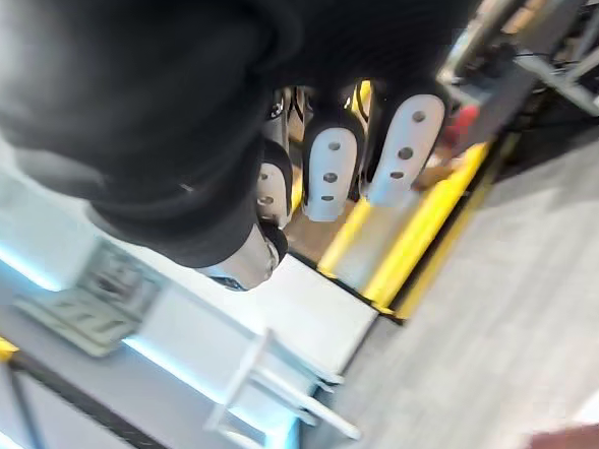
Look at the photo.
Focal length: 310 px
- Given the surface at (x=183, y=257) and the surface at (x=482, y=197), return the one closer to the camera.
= surface at (x=183, y=257)
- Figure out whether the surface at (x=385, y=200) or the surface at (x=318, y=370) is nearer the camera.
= surface at (x=385, y=200)
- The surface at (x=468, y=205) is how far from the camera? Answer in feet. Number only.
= 5.8
